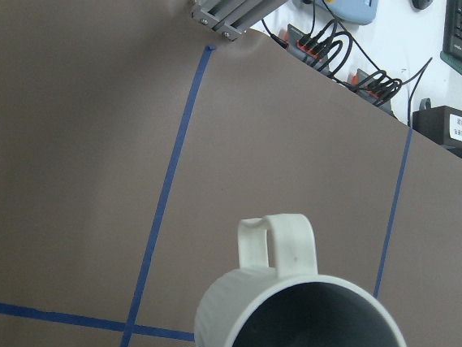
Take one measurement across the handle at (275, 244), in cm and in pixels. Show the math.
Real size ~ 2.9 cm
Endpoints: (273, 215), (279, 277)
Size in the image = sqrt((279 - 273)**2 + (277 - 215)**2) = 62 px
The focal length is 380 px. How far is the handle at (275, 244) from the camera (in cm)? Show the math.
Depth = focal length * real size / size in the image = 380 * 2.9 / 62 = 17.8 cm
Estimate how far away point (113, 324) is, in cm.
41.8
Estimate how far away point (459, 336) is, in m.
0.722
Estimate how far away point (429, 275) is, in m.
0.677
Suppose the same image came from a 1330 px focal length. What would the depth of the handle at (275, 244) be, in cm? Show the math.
Depth = focal length * real size / size in the image = 1330 * 2.9 / 62 = 62.2 cm
